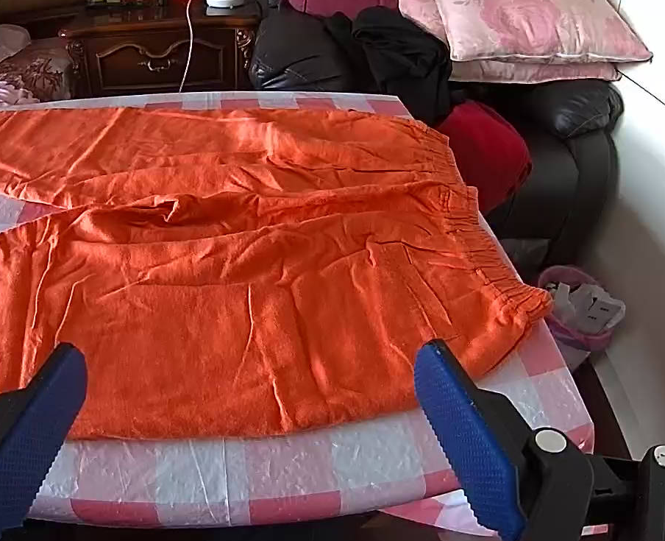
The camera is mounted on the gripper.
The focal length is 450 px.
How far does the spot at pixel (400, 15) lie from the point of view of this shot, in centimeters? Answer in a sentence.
The depth of the spot at pixel (400, 15) is 93.0 cm.
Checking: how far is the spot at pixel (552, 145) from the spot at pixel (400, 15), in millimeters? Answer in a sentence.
From the spot at pixel (552, 145) to the spot at pixel (400, 15) it is 460 mm.
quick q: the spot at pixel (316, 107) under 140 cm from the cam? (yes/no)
Yes.
